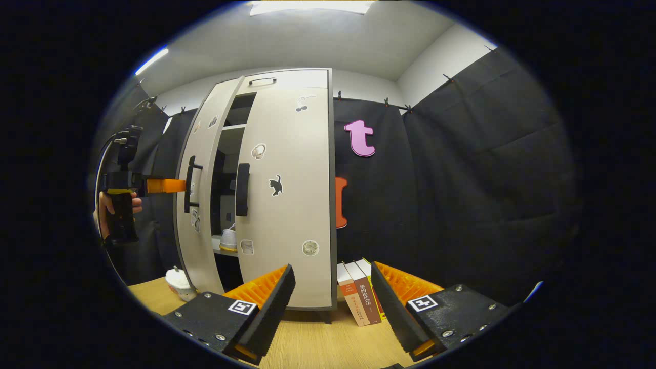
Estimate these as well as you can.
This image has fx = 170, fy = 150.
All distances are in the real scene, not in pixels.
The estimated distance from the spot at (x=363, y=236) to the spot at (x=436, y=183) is 62.0 centimetres.
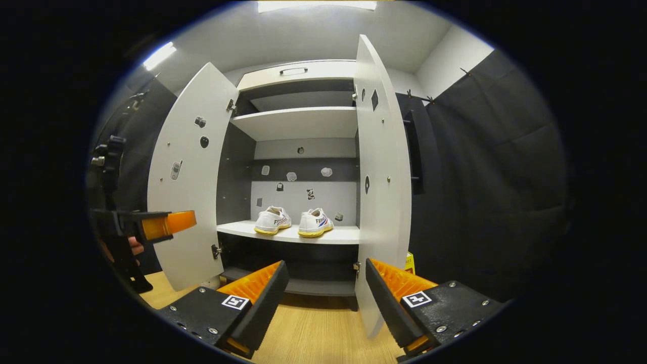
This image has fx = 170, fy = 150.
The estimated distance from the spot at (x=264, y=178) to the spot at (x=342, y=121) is 46.2 centimetres.
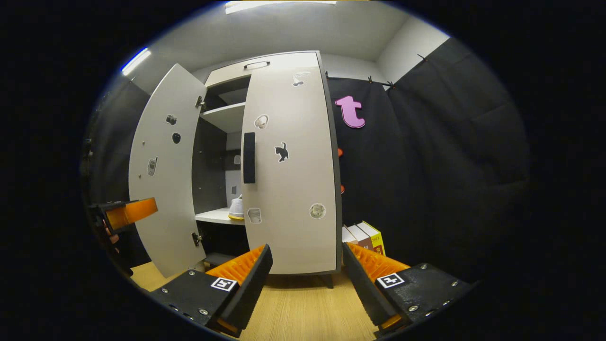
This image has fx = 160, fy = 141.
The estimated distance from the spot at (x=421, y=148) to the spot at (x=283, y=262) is 110.9 centimetres.
